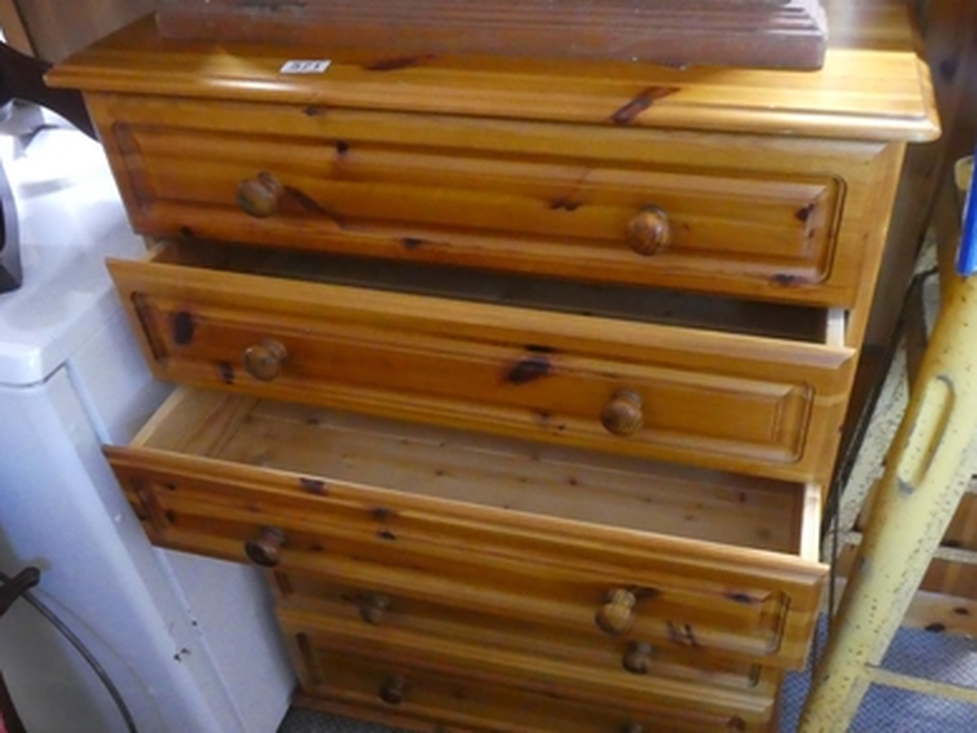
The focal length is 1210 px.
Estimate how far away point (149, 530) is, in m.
1.38
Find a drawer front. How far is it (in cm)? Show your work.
Position in the image: (508, 194)
Opposite edges: (109, 149), (877, 224)
Size in pixels = √((877 - 109)² + (224 - 149)²) = 772 px
Physical size ≈ 74.2 cm
Distance from the camera = focal length · physical size / size in pixels = 1210 · 74.2 / 772 = 116.3 cm
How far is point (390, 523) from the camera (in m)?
1.29
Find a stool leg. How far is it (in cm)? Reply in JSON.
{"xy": [900, 530], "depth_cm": 132.9}
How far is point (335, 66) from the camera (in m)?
1.16
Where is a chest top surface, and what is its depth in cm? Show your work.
Position in the image: (561, 89)
Opposite edges: (48, 81), (930, 89)
Size in pixels = √((930 - 48)² + (89 - 81)²) = 882 px
Physical size ≈ 81.3 cm
Distance from the camera = focal length · physical size / size in pixels = 1210 · 81.3 / 882 = 111.5 cm
